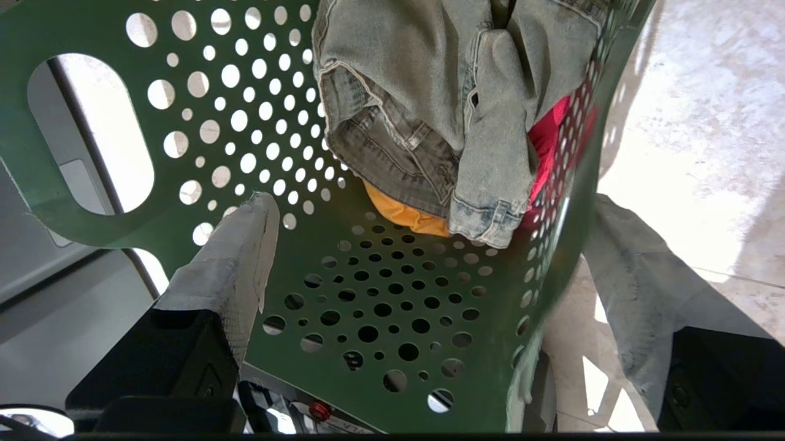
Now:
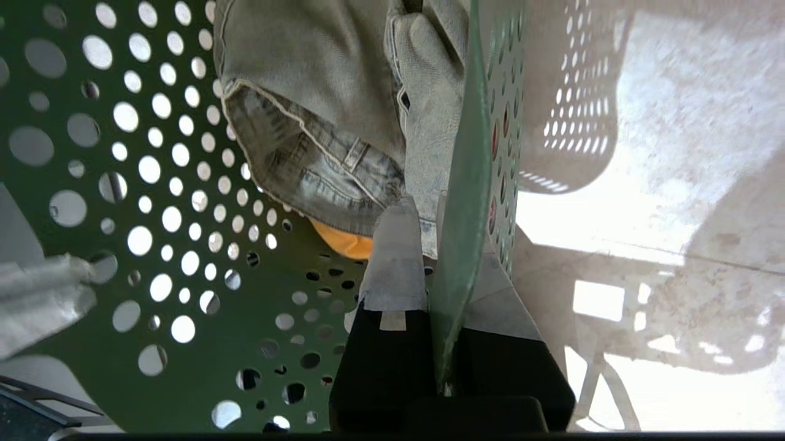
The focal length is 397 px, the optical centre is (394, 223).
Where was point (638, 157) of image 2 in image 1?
[682, 163]
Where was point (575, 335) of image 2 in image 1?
[595, 349]
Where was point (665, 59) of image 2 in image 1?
[726, 43]
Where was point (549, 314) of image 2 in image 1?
[568, 327]
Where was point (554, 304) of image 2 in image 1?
[572, 317]
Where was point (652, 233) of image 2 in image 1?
[691, 250]
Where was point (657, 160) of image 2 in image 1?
[705, 168]
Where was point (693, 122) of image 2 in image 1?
[757, 123]
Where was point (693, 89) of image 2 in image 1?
[762, 82]
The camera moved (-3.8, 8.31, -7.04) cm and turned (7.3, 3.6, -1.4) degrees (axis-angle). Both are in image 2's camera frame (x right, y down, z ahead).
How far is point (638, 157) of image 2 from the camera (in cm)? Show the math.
Match in image 1: (682, 163)
Lens distortion: small
Corrected for the turn = (682, 163) rotated by (-7.3, -3.6, 1.4) degrees = (644, 222)
Parallax in y = 222 - 157 = 65 px
Pixels from centre = 222 - 223 = -1 px
Depth = (focal length * move down - pixels from centre * move ahead) / parallax = (397 * 8.31 - (-1) * (-7.04)) / 65 = (3299.07 - 7.04) / 65 = 3292.03 / 65 = 50.6 cm
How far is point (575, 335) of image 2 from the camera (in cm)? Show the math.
Match in image 1: (595, 349)
Lens distortion: small
Corrected for the turn = (595, 349) rotated by (-7.3, -3.6, 1.4) degrees = (570, 407)
Parallax in y = 407 - 335 = 72 px
Pixels from centre = 407 - 223 = 184 px
Depth = (focal length * move down - pixels from centre * move ahead) / parallax = (397 * 8.31 - 184 * (-7.04)) / 72 = (3299.07 - (-1295.36)) / 72 = 4594.43 / 72 = 63.8 cm
